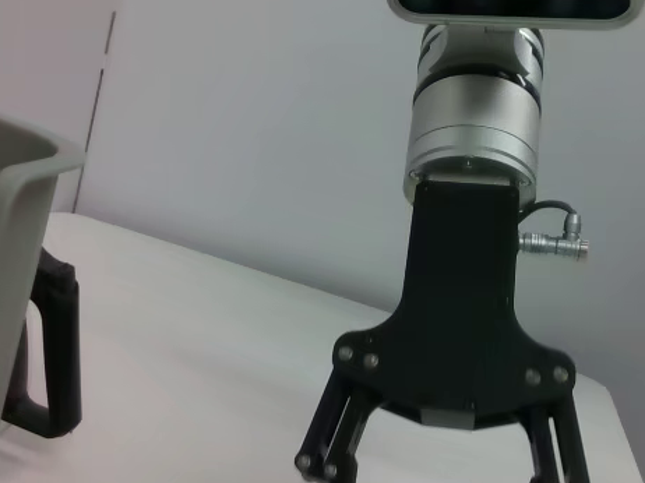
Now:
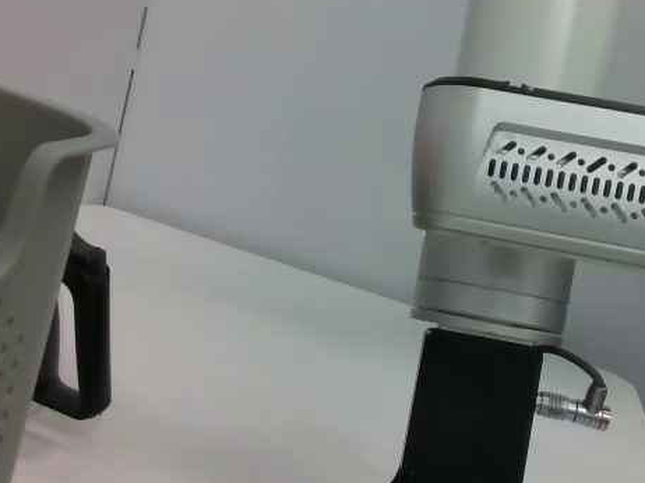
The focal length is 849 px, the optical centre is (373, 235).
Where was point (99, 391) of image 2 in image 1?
[69, 407]
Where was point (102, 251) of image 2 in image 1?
[71, 267]
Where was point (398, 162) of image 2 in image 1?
[371, 168]
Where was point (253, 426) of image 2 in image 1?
[227, 439]
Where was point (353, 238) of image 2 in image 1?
[327, 244]
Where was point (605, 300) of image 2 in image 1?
[578, 304]
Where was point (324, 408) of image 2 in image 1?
[299, 419]
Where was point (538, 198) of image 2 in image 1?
moved
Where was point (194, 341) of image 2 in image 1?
[167, 352]
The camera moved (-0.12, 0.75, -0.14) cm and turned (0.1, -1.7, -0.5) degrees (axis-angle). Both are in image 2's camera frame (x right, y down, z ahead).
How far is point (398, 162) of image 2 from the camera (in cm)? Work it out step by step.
Same point in image 1: (371, 168)
Lens distortion: small
Corrected for the turn = (371, 168) rotated by (-0.1, 1.7, 0.5) degrees = (397, 170)
Disparity in y = 170 - 162 = 8 px, too small to triangulate
Depth ≈ 85.6 cm
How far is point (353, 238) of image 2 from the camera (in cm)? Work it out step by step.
Same point in image 1: (327, 244)
Lens distortion: small
Corrected for the turn = (327, 244) rotated by (-0.1, 1.7, 0.5) degrees = (352, 245)
Disparity in y = 245 - 238 = 7 px, too small to triangulate
Depth ≈ 87.7 cm
